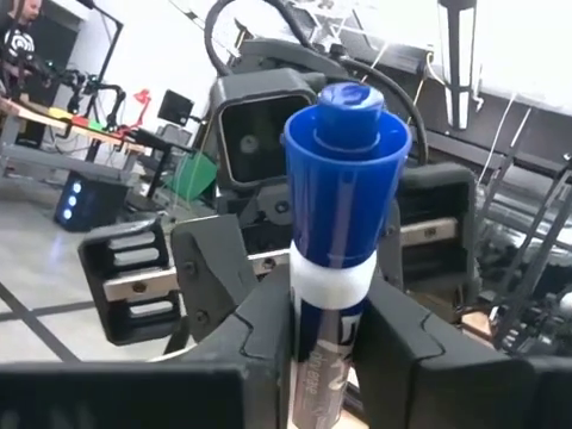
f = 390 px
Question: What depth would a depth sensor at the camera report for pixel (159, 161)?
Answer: 4.76 m.

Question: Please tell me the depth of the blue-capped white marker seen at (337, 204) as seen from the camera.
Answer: 0.06 m, roughly.

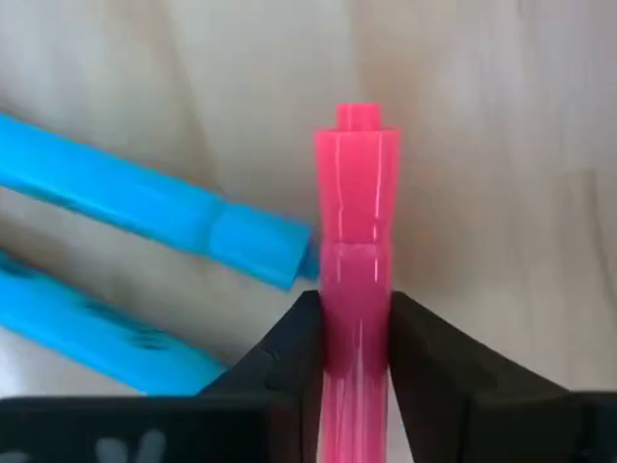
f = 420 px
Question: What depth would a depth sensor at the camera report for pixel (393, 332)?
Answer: 0.09 m.

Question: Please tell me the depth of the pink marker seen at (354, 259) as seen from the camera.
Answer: 0.09 m, roughly.

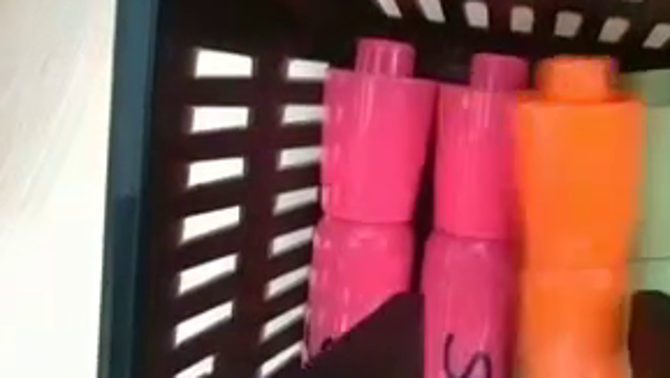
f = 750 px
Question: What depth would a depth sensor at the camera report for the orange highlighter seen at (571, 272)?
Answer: 0.10 m.

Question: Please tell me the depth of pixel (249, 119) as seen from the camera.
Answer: 0.11 m, roughly.

